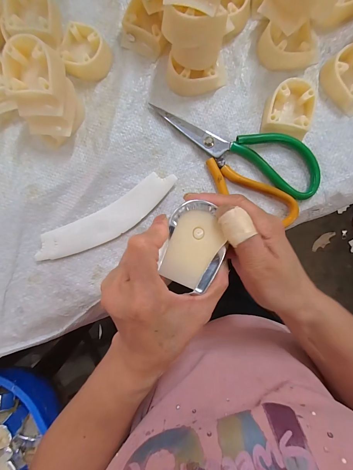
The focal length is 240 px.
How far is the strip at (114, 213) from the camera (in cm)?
26.4
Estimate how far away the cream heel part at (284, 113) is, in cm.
25.4
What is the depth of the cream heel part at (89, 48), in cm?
26.4
